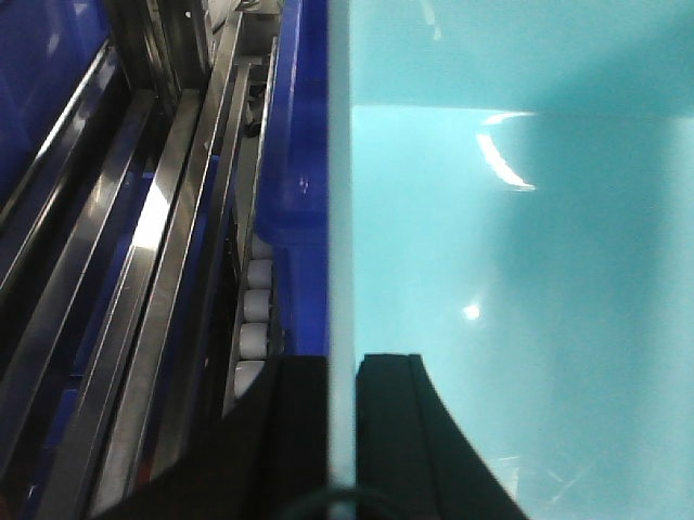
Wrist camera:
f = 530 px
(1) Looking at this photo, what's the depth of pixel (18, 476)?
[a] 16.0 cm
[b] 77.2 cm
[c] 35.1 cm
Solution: c
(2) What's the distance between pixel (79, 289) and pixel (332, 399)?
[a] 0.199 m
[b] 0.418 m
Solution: b
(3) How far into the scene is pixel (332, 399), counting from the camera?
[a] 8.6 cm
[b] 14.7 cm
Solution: a
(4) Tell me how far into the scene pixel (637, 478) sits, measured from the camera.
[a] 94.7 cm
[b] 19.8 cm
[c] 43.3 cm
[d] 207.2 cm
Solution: b
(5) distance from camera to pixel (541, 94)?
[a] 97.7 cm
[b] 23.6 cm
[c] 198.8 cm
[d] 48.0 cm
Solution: b
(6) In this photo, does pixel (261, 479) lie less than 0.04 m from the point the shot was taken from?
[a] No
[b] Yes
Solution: a
